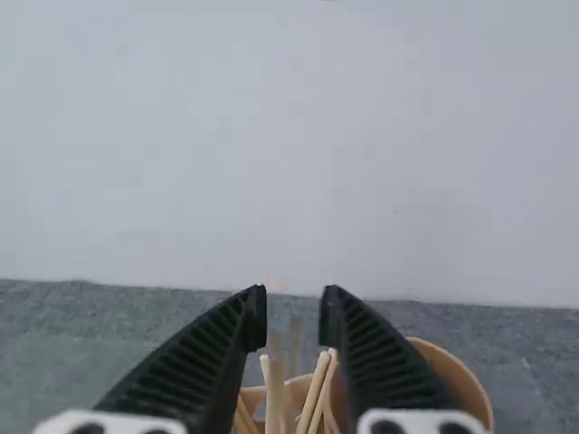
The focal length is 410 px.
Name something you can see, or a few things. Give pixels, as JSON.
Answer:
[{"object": "tan cup", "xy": [463, 384]}]

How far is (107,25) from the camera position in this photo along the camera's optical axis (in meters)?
0.374

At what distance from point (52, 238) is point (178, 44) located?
29.4cm

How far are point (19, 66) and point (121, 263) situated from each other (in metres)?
0.242

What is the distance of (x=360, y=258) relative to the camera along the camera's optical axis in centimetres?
48.0

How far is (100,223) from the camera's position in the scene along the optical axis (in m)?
0.487

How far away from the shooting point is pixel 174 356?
0.303ft

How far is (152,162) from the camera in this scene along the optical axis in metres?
0.440

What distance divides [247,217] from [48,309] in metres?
0.266

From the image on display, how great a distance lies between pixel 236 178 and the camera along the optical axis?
442mm

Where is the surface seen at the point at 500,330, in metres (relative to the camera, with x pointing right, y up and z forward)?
(0.223, -0.125, 0.452)

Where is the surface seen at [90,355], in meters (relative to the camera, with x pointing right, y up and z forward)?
(-0.221, -0.146, 0.433)

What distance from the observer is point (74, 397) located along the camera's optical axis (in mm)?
393

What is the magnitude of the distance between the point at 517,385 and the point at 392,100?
0.979 feet

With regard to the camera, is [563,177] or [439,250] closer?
[563,177]

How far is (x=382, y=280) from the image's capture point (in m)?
0.493

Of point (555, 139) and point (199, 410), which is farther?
point (555, 139)

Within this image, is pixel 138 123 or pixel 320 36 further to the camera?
pixel 138 123
